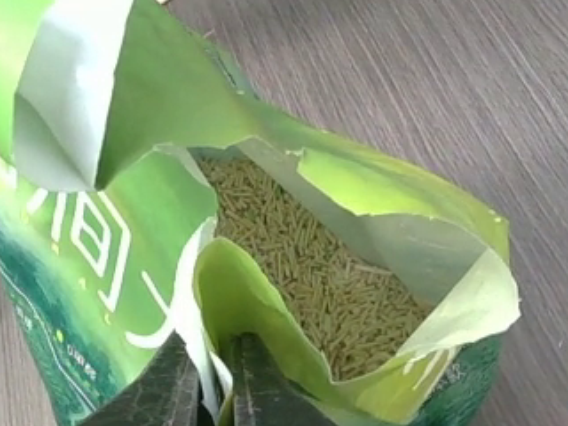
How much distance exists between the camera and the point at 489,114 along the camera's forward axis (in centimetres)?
38.8

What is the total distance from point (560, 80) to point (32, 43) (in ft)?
1.138

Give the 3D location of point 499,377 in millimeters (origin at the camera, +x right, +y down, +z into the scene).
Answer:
(96, 74, 314)

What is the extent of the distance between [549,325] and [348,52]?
0.204 meters

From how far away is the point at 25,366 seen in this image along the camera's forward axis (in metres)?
0.373

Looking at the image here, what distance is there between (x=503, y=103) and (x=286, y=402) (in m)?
0.324

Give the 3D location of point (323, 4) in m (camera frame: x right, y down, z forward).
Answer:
(0.025, -0.134, 0.461)

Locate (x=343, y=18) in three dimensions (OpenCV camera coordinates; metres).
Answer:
(0.037, -0.122, 0.450)

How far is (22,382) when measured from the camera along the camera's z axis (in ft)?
1.209

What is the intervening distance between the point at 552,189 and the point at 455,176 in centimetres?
4.7

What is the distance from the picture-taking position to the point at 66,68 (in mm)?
102

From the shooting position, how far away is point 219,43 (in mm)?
466

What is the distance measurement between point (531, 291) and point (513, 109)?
10.7 cm

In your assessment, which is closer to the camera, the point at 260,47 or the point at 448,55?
the point at 448,55

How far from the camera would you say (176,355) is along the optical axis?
0.122 metres

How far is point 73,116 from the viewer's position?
0.107m

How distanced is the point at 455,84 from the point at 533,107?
0.146 ft

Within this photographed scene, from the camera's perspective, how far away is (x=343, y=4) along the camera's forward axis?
0.456 meters

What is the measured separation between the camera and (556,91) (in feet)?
1.266
